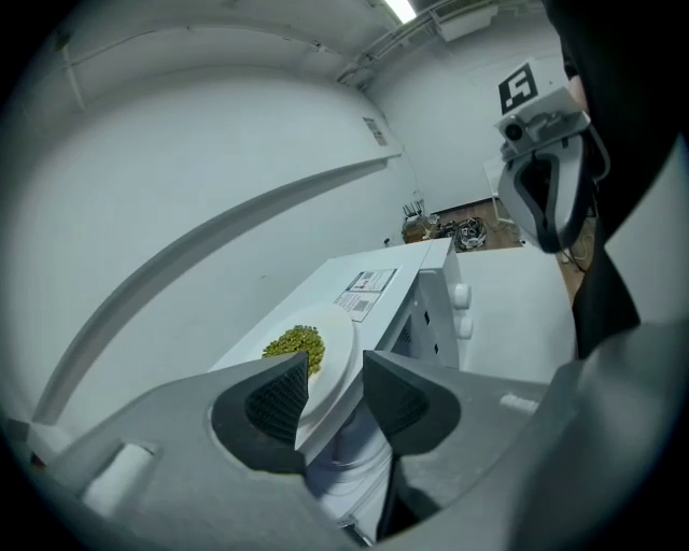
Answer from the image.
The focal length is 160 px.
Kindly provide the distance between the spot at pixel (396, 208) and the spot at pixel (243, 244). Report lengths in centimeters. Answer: 227.7 cm or so.
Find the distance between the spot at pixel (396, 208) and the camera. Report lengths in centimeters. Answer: Around 244.9 cm.
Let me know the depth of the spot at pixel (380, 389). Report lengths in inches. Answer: The spot at pixel (380, 389) sits about 3.1 in away.
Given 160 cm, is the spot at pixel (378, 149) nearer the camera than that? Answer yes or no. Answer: no
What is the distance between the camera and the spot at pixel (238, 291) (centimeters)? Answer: Close to 100.9 cm.
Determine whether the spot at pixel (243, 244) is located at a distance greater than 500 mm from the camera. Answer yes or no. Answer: yes
